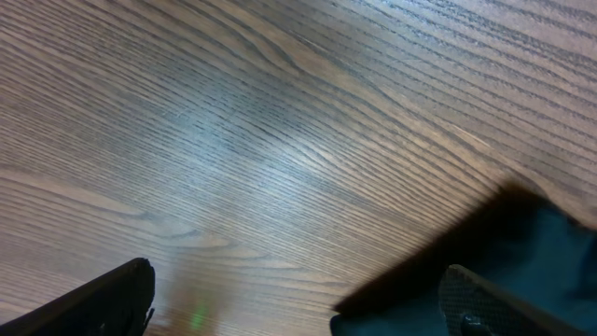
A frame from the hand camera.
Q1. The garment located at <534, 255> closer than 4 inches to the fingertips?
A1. no

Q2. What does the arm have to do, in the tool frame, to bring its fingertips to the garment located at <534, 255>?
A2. right 6.7 inches, down 3.2 inches and forward 3.9 inches

